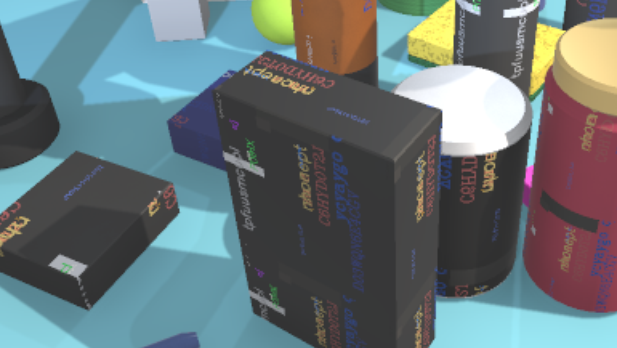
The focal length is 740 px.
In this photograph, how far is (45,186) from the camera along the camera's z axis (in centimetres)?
47.1

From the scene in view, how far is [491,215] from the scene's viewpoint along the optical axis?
370 mm

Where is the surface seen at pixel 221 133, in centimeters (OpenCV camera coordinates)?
(-3.8, -1.8, 33.4)

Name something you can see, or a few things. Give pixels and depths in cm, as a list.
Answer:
- box (335, 210): 31.6 cm
- can (497, 8): 43.2 cm

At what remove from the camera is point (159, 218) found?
18.27 inches

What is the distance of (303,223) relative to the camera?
336 millimetres

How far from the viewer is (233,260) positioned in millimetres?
449

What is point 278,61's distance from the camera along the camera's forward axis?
33.2 cm

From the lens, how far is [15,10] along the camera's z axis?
2.330 ft

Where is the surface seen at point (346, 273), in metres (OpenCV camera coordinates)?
(0.018, 0.044, 0.338)

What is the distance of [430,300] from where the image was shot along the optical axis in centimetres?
36.7
